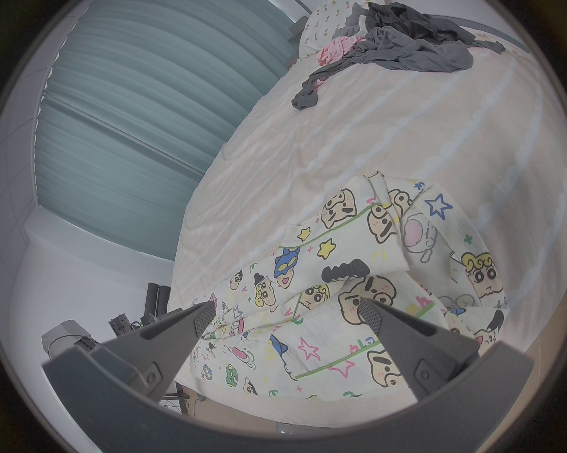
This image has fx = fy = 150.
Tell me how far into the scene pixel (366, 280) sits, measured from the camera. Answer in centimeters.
11.9 centimeters.
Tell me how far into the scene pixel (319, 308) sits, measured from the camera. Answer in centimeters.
13.5 centimeters.
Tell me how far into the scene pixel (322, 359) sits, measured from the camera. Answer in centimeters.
11.1 centimeters.
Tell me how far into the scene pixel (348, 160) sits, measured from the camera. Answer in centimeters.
20.8 centimeters.
